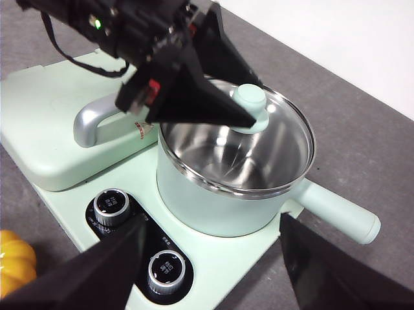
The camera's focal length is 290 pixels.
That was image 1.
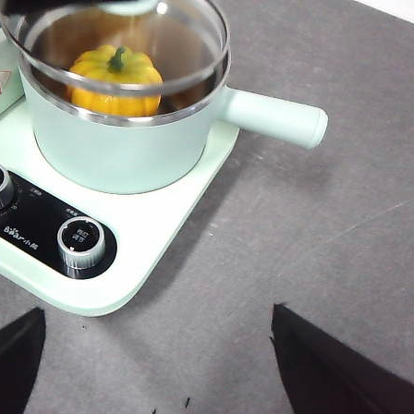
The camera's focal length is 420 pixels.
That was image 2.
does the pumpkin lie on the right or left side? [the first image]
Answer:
Left
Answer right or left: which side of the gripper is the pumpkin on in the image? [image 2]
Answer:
Left
